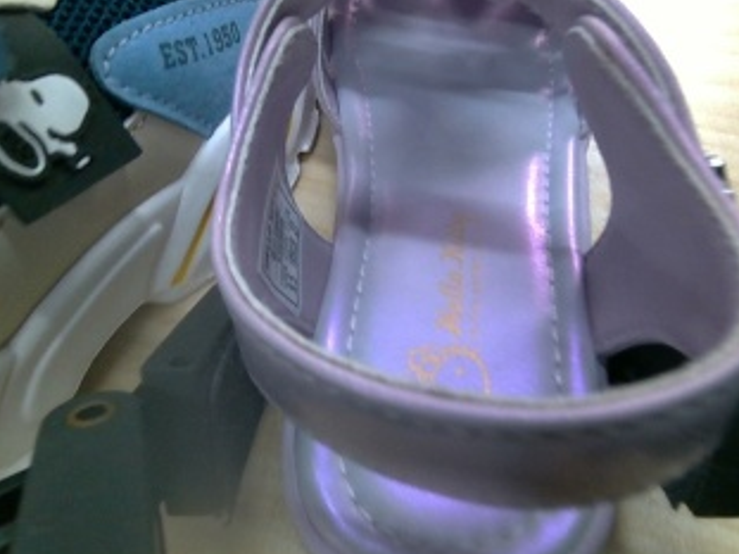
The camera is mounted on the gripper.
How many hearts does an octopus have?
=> An octopus has three hearts.
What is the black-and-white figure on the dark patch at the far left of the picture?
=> A cartoon dog, Snoopy
Depth estimate for point (393, 517), please. Give it in inches. Just the number.
=> 3.0
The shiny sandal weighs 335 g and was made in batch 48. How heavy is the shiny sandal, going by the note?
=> 335 g
Let me check the distance from the spot near (455, 250) to point (733, 79). Give it in inches. Just the number.
=> 4.4
Need depth of the spot near (455, 250) from the camera. Give it in inches. Just the number.
=> 3.9
distance the spot near (27, 193) and point (695, 15)
Give it in inches. Just the number.
=> 7.5
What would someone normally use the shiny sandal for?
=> It is worn on the foot to protect it while walking, especially in warm weather.
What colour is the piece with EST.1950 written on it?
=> It is blue.
